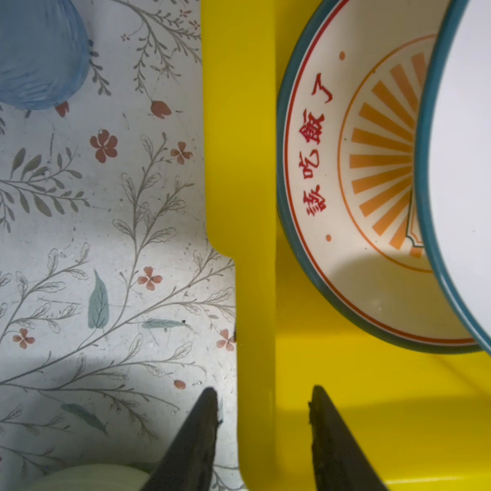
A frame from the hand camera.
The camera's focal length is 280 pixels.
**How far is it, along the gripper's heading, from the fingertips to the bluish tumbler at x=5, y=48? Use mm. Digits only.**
74

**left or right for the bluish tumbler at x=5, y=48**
left

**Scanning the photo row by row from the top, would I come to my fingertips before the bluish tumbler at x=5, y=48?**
no

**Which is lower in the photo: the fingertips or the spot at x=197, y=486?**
the spot at x=197, y=486

